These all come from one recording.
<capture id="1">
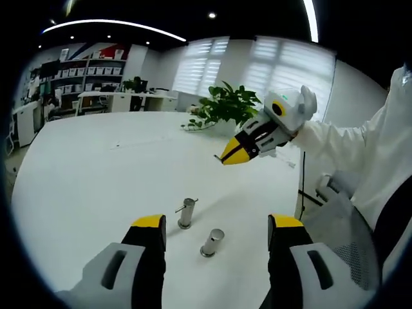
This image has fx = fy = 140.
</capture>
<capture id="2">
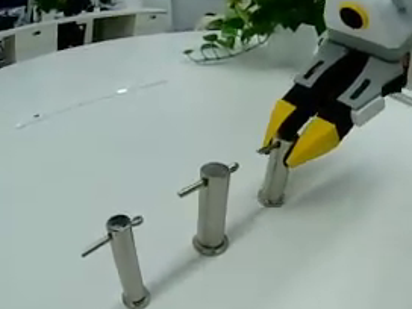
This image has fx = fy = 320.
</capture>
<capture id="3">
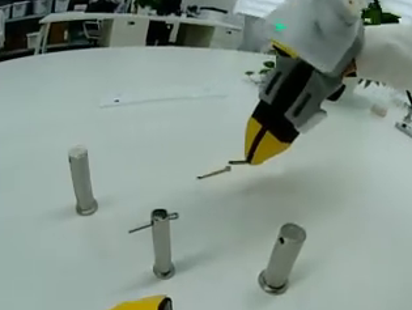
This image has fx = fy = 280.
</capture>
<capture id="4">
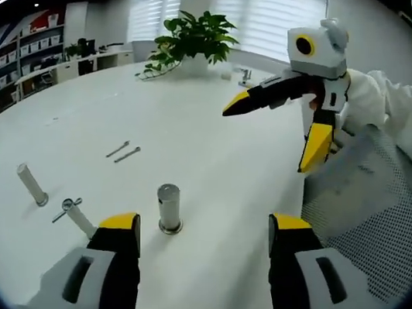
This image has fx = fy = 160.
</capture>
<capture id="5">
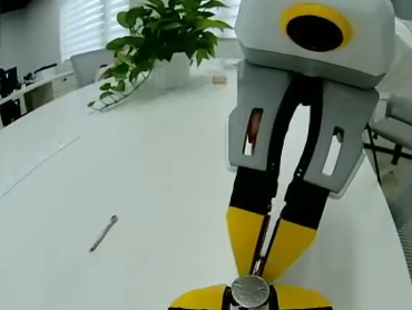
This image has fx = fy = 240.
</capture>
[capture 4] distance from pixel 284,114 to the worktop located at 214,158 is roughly 0.4 m
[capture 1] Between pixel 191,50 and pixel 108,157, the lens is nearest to pixel 108,157.
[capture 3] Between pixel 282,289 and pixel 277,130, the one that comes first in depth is pixel 282,289.
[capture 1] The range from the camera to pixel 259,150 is 0.2 m.
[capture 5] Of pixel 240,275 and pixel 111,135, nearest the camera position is pixel 240,275.
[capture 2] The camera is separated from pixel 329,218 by 0.3 m.
